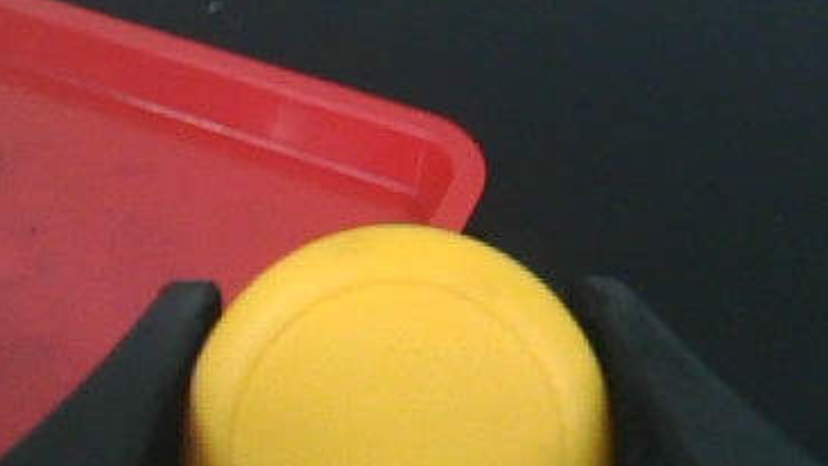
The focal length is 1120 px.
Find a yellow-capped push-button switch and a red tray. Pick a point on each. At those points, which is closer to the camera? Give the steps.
Yellow-capped push-button switch: at (401, 428), depth ~ 9.9 cm
Red tray: at (14, 161), depth ~ 52.4 cm
Compare the depths: 9.9 < 52.4
Closer: yellow-capped push-button switch
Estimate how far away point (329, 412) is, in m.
0.099
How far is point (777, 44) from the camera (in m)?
0.610
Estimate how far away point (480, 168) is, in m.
0.487
